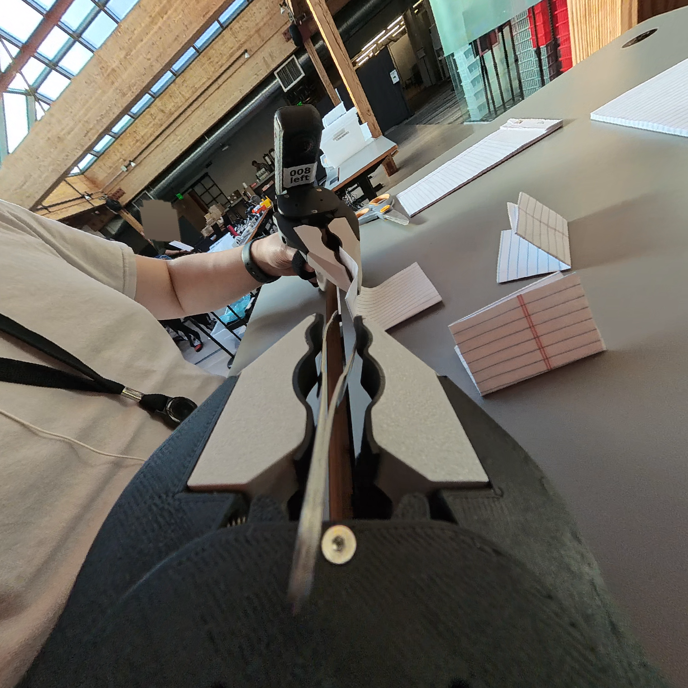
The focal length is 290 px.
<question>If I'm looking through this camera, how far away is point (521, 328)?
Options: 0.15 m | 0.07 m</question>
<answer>0.15 m</answer>
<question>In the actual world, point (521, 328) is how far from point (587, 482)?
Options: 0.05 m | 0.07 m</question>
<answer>0.07 m</answer>
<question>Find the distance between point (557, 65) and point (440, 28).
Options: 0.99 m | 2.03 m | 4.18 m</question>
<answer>2.03 m</answer>
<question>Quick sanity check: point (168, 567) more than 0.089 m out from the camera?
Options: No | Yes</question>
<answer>No</answer>
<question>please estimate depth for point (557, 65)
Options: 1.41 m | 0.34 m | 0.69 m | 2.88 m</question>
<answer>2.88 m</answer>
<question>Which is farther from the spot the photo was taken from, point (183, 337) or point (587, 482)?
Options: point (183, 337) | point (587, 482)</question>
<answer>point (183, 337)</answer>
